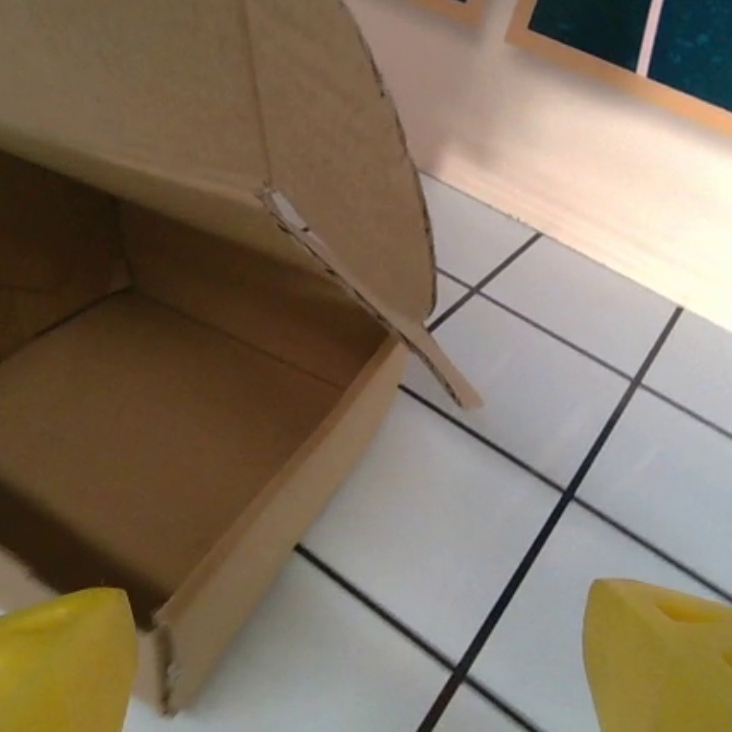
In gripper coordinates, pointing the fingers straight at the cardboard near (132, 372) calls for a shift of 9.1 cm to the left and 5.6 cm down.
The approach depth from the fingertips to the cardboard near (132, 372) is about 18.8 cm.
